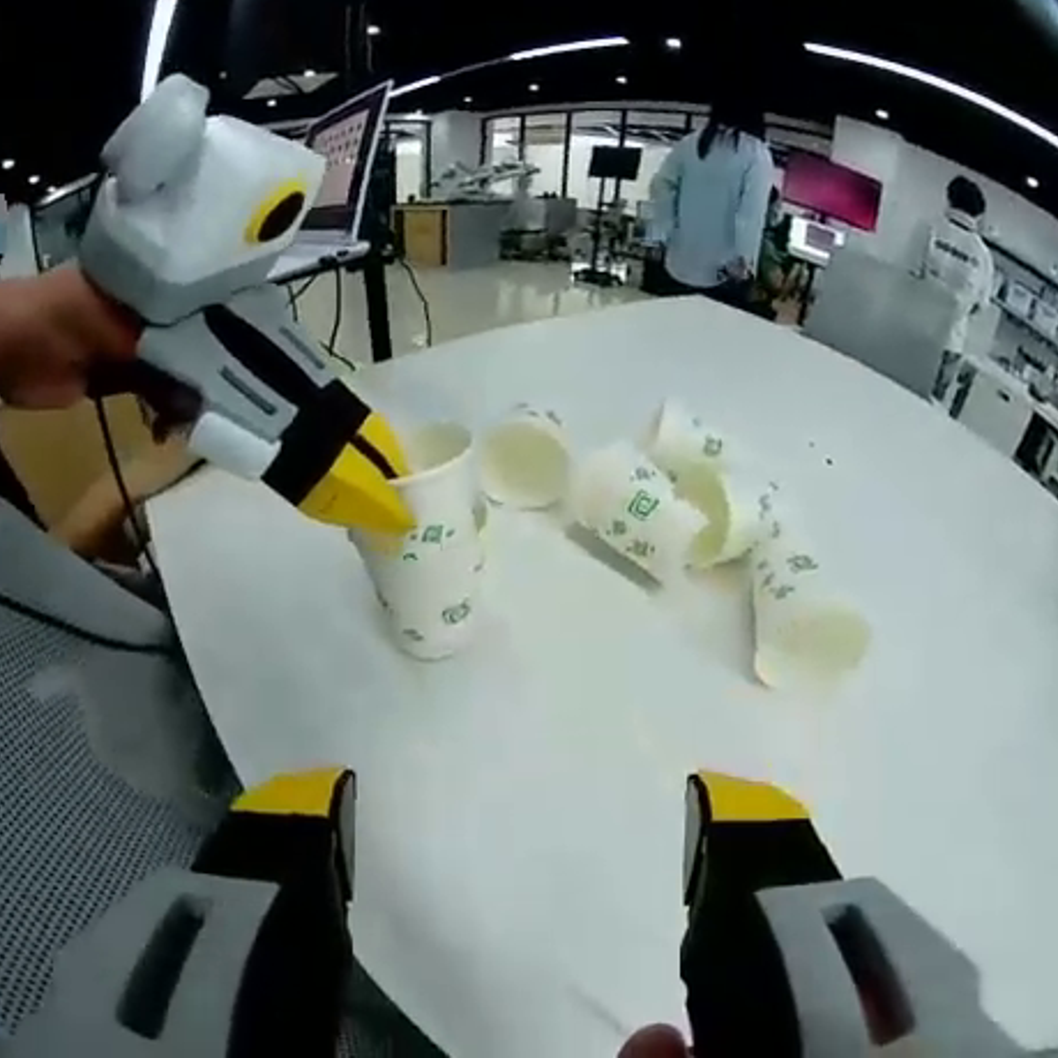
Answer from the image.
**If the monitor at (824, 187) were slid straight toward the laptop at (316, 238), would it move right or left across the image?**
Left

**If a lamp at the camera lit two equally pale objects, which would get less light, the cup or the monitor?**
The monitor

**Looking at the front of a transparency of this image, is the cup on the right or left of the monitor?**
Left

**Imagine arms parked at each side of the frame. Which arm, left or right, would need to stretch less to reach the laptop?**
Left

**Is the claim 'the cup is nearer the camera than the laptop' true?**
Yes

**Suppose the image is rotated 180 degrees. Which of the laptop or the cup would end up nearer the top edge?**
The cup

